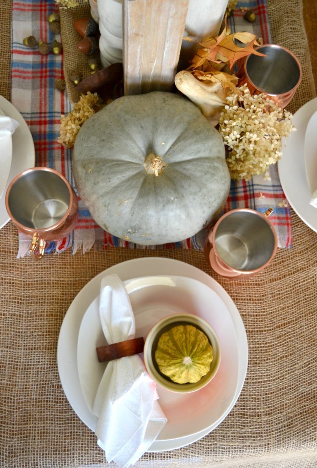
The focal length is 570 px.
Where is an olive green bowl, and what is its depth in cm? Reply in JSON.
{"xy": [153, 346], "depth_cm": 76.2}
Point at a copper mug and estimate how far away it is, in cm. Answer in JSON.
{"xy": [42, 206], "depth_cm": 84.7}
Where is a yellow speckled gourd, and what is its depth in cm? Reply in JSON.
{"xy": [184, 353], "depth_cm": 73.1}
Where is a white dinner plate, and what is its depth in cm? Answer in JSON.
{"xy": [127, 274], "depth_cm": 82.9}
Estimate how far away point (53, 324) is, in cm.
84.3
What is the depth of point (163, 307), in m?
0.829
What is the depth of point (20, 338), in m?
0.838
